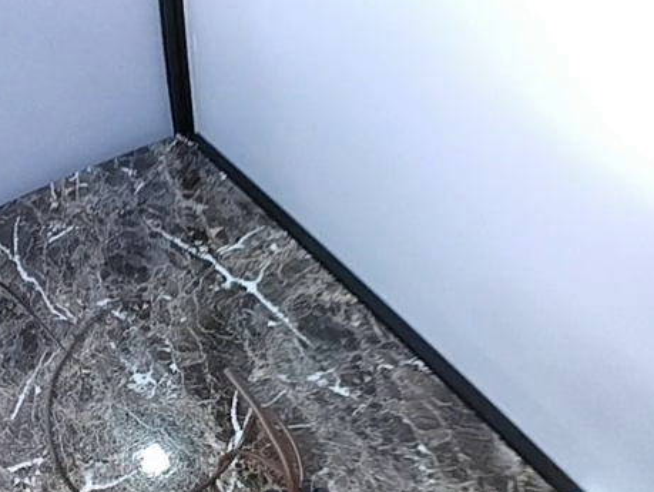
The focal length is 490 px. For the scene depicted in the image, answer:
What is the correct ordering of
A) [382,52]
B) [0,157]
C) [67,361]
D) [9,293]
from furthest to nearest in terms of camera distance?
[0,157]
[9,293]
[67,361]
[382,52]

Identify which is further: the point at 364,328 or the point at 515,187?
the point at 364,328

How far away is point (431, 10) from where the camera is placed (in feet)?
1.152

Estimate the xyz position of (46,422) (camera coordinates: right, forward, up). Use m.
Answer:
(-0.266, 0.391, -0.168)

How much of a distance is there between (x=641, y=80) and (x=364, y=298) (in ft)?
1.271

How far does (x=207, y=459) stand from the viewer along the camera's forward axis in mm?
389

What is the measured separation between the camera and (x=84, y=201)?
0.632 meters

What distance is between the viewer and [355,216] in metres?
0.543

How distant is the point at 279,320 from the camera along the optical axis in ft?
1.673

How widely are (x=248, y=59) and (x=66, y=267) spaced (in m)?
0.347

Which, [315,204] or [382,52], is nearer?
[382,52]

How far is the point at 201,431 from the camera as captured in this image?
408 millimetres

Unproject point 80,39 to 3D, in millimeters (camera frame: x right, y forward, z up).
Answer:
(-359, 615, 310)

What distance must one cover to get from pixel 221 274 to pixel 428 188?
256mm

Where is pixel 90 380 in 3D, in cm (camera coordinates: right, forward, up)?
(-23.3, 43.2, -13.2)

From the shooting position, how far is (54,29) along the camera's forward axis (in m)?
0.578

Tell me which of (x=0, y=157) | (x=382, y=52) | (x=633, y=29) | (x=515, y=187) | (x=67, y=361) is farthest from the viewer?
(x=0, y=157)

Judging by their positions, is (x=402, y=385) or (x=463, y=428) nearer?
(x=463, y=428)

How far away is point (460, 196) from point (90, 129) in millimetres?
598

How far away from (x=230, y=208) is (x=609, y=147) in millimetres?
473

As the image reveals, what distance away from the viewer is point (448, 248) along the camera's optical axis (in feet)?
1.463

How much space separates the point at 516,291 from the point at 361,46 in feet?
0.850

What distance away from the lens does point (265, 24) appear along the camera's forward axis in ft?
1.735
